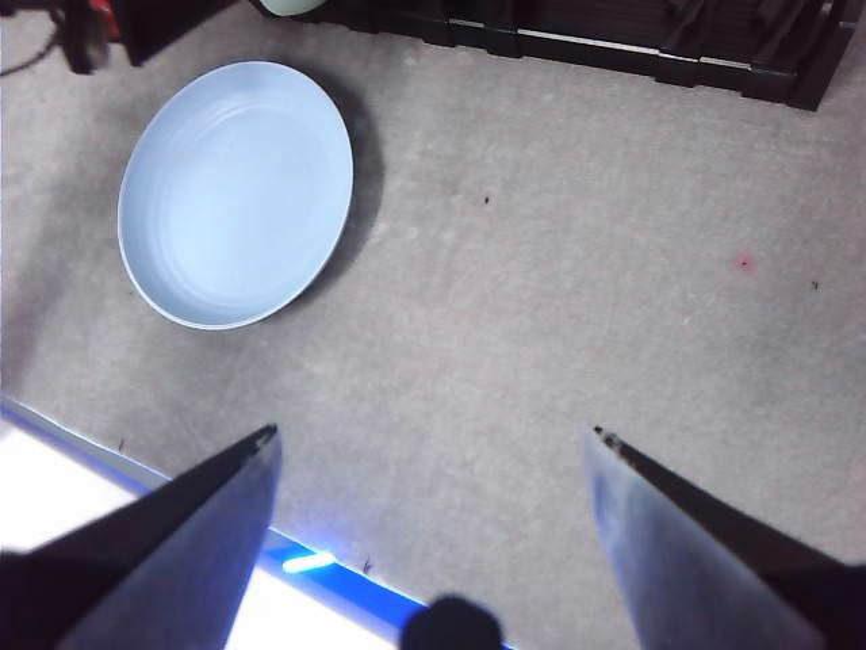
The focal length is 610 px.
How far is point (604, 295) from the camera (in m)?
0.368
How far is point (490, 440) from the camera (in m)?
0.378
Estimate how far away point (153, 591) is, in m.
0.078
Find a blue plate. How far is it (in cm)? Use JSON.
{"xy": [236, 190], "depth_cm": 46.6}
